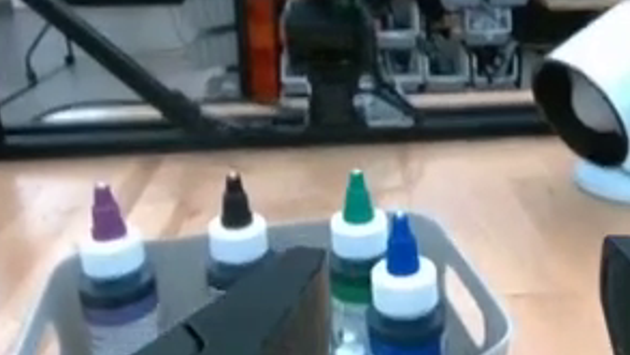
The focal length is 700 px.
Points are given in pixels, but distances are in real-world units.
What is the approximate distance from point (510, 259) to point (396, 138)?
26.4cm

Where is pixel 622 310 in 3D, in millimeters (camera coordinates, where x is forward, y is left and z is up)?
(92, -43, -19)

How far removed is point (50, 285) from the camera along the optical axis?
0.338 metres

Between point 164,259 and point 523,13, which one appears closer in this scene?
point 164,259

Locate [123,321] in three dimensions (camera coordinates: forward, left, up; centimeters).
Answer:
(34.8, 8.9, -6.8)

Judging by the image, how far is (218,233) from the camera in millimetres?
340

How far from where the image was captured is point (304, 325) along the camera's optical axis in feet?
0.278

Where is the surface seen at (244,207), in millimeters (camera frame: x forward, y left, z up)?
(330, 32, -14)

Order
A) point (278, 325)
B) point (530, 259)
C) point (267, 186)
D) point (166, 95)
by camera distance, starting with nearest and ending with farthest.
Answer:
point (278, 325)
point (530, 259)
point (267, 186)
point (166, 95)

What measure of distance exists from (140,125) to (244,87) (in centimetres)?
197.6

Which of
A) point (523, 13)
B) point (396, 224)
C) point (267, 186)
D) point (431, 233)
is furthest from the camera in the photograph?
point (523, 13)

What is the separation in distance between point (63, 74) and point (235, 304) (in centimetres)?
413.8

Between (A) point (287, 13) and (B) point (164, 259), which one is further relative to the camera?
(A) point (287, 13)

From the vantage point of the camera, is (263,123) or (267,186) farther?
(263,123)

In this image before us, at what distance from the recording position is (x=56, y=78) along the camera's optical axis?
3.942 metres

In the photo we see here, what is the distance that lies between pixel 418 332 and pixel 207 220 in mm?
321

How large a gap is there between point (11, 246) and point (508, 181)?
414mm

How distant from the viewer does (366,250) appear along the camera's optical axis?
339mm

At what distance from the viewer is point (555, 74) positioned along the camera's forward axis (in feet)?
1.861

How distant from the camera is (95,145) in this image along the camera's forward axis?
0.743 metres

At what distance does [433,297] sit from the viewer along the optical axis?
30.0cm

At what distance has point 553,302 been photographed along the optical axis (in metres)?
0.440

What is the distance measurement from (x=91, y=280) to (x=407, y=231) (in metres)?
0.151
